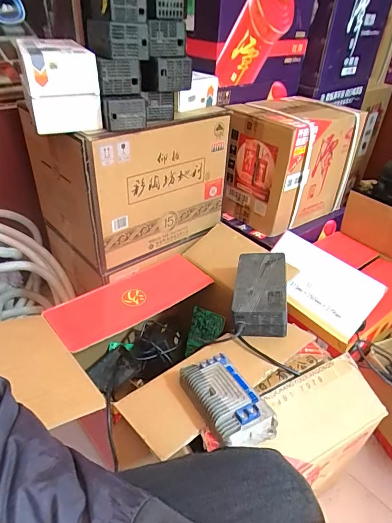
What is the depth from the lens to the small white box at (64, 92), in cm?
68.4
